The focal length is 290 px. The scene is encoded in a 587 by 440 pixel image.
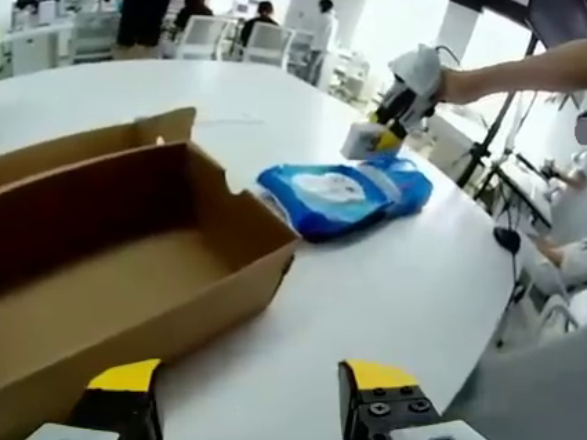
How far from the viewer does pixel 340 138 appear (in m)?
0.649

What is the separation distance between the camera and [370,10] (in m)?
4.112

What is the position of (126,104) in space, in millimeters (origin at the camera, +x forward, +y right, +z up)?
(500, -337, 248)

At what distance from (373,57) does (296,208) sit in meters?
5.030

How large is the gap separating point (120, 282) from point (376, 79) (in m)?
5.037

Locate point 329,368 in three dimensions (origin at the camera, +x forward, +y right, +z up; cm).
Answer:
(22.8, 3.4, -12.8)

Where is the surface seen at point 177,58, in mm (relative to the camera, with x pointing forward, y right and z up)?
(2147, -968, 1448)

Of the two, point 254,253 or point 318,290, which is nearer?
point 254,253

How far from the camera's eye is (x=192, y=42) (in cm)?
210.7

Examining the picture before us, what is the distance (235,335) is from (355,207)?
0.217m

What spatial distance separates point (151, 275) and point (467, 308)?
1.307ft

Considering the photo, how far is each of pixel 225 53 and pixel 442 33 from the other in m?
3.630

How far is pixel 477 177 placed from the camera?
2.666 meters

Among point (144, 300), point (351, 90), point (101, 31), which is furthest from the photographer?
point (351, 90)

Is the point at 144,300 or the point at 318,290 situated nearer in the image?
the point at 144,300

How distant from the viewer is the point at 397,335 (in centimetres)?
27.8

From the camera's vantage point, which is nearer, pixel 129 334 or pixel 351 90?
pixel 129 334

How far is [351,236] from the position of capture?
380 mm

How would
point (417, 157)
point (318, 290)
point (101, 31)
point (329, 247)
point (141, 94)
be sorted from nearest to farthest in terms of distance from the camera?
point (318, 290), point (329, 247), point (141, 94), point (417, 157), point (101, 31)

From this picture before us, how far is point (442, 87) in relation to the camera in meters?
0.387

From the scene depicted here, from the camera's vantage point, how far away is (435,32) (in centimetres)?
362.8

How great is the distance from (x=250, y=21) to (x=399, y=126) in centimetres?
287.3

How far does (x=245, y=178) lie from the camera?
0.405m
